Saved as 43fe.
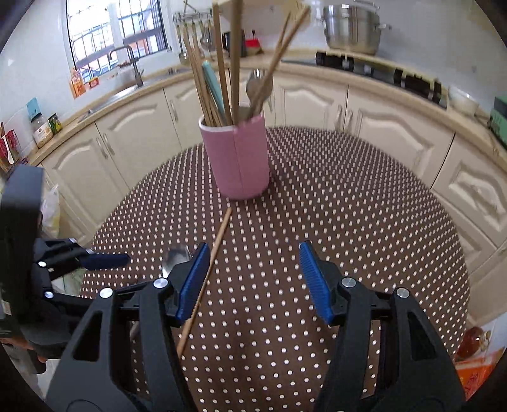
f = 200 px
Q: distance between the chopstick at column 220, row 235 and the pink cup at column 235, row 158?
3.6 inches

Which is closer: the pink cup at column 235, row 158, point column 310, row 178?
the pink cup at column 235, row 158

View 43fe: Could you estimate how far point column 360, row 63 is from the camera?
21.9 inches

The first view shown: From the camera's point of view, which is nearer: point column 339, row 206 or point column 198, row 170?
point column 339, row 206

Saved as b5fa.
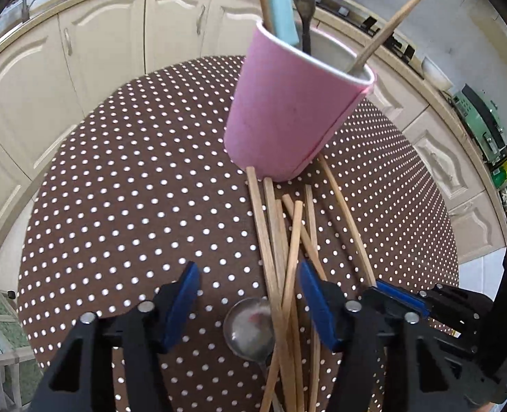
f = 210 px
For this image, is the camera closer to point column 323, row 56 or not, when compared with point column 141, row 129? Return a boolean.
true

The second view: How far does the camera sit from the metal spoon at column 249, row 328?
4.8 inches

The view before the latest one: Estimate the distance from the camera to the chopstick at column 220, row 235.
8.8 inches

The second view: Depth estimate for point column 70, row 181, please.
4.9 inches

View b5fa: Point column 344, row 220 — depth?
7.1 inches

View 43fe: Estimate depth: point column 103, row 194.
37.0 inches

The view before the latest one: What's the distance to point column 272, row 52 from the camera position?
51.3 inches

